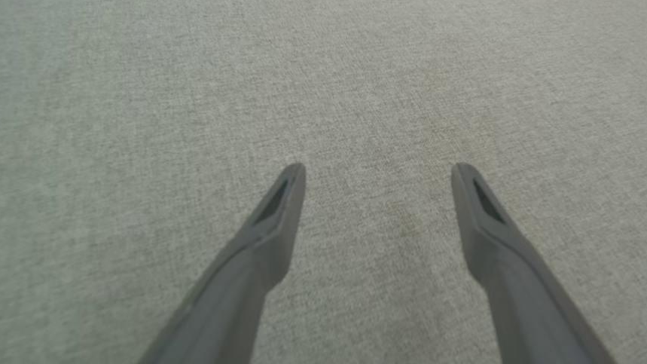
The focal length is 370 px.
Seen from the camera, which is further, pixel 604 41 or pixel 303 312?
pixel 604 41

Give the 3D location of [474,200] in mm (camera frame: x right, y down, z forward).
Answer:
(35, 5, 83)

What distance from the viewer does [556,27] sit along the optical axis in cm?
21.6

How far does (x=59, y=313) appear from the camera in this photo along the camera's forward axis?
0.343ft

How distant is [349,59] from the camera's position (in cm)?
17.2

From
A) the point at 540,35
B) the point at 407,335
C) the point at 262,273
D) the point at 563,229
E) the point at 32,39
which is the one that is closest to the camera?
the point at 262,273

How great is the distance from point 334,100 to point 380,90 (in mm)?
23

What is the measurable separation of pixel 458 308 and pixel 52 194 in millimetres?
128

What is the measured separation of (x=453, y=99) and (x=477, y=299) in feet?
0.296

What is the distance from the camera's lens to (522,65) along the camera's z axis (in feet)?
0.599

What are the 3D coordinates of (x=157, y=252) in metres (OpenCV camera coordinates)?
(-0.047, 0.020, 0.114)

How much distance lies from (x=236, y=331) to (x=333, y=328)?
4.1 cm

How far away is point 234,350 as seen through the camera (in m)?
0.071

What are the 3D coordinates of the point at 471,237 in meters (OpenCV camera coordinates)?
(0.033, 0.013, 0.080)

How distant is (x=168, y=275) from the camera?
111 mm

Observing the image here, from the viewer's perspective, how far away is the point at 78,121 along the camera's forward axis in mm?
139

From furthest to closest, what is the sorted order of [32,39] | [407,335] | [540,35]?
1. [540,35]
2. [32,39]
3. [407,335]

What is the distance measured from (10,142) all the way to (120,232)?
0.184 ft

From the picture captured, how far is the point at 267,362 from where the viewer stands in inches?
3.98

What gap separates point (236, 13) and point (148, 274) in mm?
137

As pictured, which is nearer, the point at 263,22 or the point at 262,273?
the point at 262,273

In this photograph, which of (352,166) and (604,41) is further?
(604,41)

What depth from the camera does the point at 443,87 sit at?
6.54 inches
